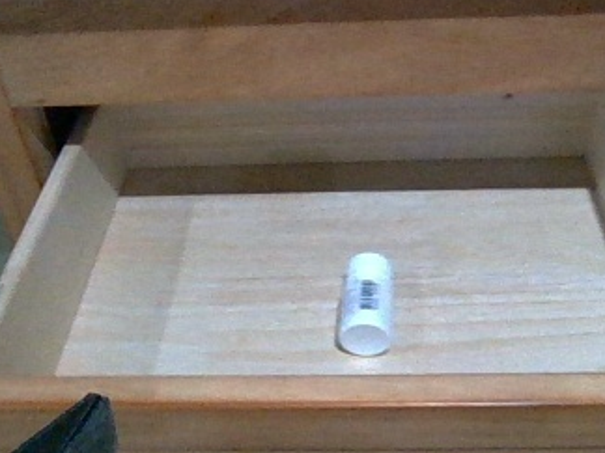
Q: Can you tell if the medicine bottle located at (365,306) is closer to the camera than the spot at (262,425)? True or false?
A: false
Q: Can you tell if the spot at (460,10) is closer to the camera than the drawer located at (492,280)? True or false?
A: true
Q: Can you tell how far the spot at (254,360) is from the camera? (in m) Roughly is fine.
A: 0.40
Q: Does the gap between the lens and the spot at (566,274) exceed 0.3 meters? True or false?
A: true
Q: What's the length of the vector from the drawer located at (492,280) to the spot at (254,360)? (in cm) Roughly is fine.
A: 15
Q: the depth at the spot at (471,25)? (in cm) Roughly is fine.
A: 36
